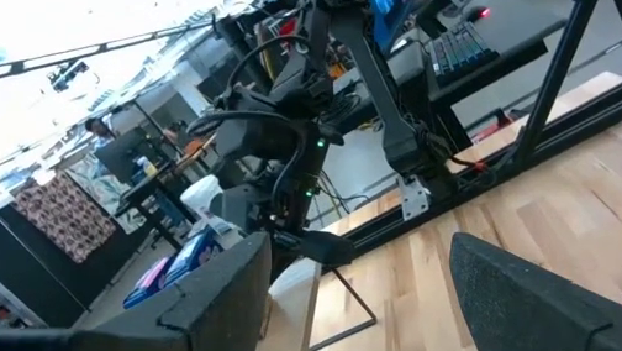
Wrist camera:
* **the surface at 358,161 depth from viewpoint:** 3674 mm
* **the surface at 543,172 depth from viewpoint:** 607 mm
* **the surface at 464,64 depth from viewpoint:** 980 mm
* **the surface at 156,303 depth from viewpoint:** 68 mm
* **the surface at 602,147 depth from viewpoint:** 567 mm
